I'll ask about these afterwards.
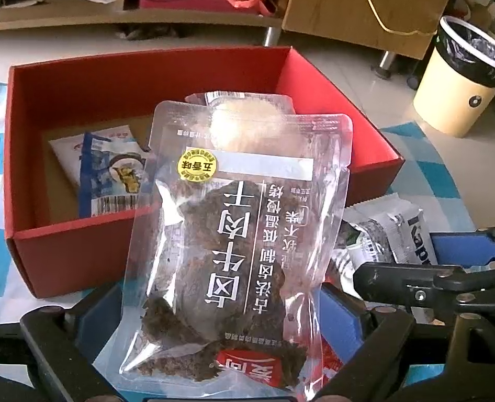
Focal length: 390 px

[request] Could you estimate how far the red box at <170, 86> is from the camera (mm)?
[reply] About 358 millimetres.
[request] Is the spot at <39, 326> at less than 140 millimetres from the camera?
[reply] Yes.
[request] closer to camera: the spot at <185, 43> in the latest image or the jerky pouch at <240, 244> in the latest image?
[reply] The jerky pouch at <240, 244> in the latest image.
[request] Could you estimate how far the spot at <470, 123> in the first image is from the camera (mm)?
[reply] About 977 millimetres.
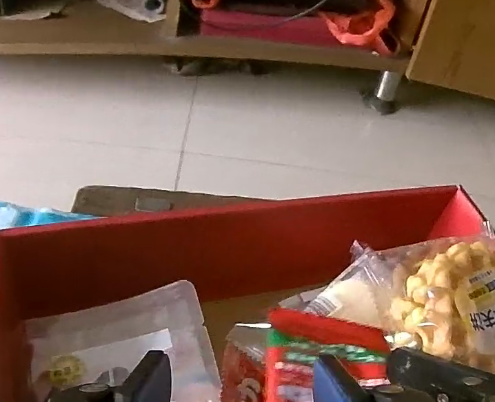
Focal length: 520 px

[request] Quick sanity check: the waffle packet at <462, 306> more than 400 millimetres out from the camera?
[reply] No.
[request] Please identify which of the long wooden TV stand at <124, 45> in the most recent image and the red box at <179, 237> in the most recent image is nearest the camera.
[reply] The red box.
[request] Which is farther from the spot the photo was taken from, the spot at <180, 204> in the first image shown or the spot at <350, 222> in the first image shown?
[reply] The spot at <350, 222> in the first image shown.
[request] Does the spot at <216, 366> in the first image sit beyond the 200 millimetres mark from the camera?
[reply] No.
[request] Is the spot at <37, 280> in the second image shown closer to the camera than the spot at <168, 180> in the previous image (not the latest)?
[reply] No.
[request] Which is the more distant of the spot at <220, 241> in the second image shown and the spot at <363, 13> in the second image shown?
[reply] The spot at <363, 13> in the second image shown.
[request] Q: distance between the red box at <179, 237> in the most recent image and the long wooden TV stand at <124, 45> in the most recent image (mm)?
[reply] About 639 millimetres.
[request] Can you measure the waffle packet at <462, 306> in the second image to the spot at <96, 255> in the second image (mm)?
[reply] About 178 millimetres.
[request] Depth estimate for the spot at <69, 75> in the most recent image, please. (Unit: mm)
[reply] About 928 millimetres.
